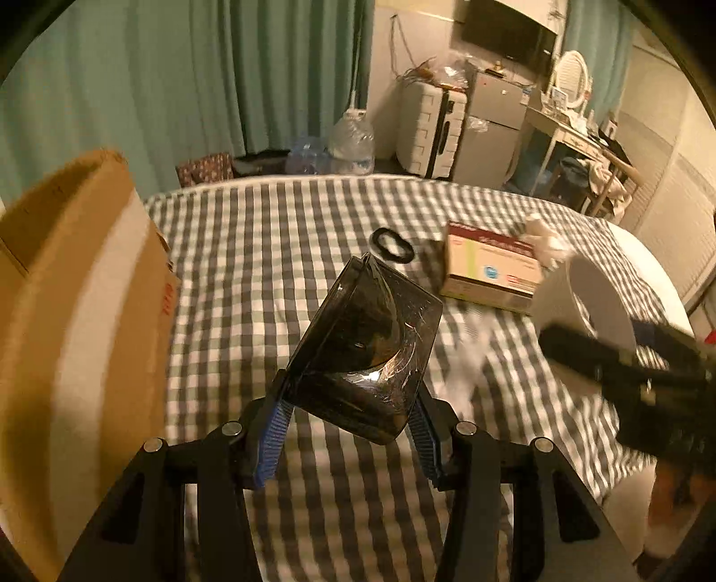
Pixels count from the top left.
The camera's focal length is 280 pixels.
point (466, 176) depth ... 144.4 centimeters
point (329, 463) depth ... 15.5 centimeters
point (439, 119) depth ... 115.5 centimeters
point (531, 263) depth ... 22.0 centimeters
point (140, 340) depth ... 13.5 centimeters
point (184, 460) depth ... 6.1 centimeters
